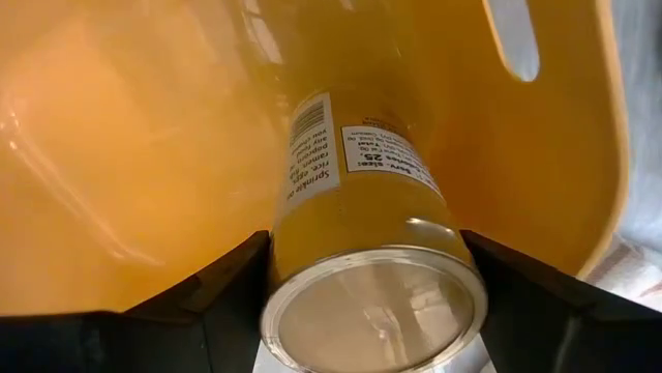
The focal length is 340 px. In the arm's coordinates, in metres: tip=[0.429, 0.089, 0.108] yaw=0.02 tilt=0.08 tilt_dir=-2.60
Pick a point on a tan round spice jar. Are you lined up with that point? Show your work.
Tan round spice jar: at (363, 207)
Where the gripper would land: (366, 244)
Gap right in the picture ≈ -0.003 m
Gap up in the picture ≈ 0.022 m
Picture right, in the arm's axes = (cos(yaw), sin(yaw)) = (cos(0.02), sin(0.02)) = (1.000, 0.020)
Picture up, in the arm's axes = (-sin(yaw), cos(yaw)) = (-0.020, 1.000)
Move = gap right × picture right + gap up × picture up = -0.003 × (1.000, 0.020) + 0.022 × (-0.020, 1.000) = (-0.003, 0.022) m
Target = tip + move = (0.429, 0.089) + (-0.003, 0.022) = (0.426, 0.111) m
Length of the move = √((-0.003)² + 0.022²) = 0.022 m
Lined up (within 0.02 m)? 0.022 ≥ 0.02, so no
